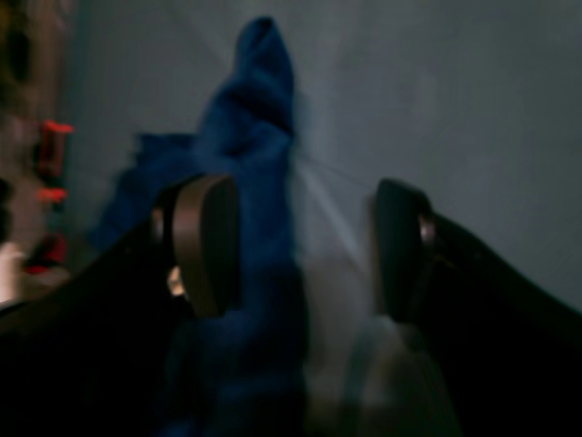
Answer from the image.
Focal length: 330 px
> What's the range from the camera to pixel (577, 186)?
It's roughly 9cm from the lens.
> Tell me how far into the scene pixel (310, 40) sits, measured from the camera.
About 17cm from the camera.
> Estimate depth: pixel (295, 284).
Estimated at 16cm.
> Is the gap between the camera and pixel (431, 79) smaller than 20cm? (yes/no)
Yes.
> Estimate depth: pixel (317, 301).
It's roughly 16cm from the lens.
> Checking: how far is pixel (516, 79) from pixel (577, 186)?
Close to 4cm.
